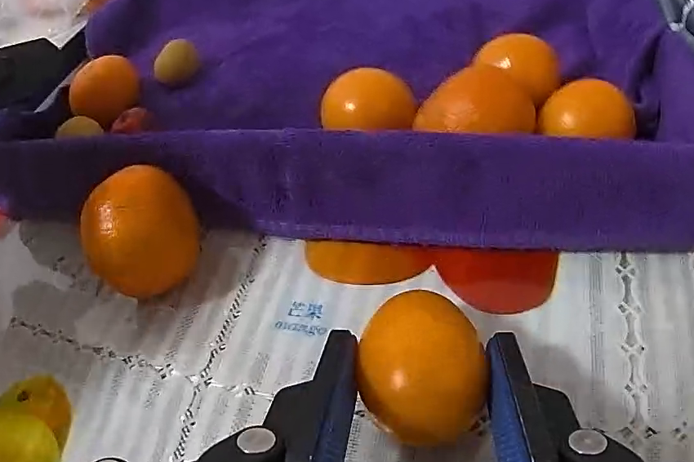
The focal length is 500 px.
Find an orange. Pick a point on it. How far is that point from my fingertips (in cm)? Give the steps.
Where the fingertips would meet: at (426, 357), depth ~ 12.9 cm
Orange: at (423, 379), depth ~ 10.3 cm
Forward = object depth - fingertip depth = 10.3 - 12.9 = -2.6 cm
Right of the fingertips ~ -0.1 cm
Down from the fingertips ~ -0.2 cm
Distance = sqrt(forward**2 + right**2 + down**2) = sqrt((-2.6)**2 + (-0.1)**2 + (-0.2)**2) = 2.6 cm
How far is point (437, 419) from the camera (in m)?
0.103
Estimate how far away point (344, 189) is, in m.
0.152
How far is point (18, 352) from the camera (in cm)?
14.1
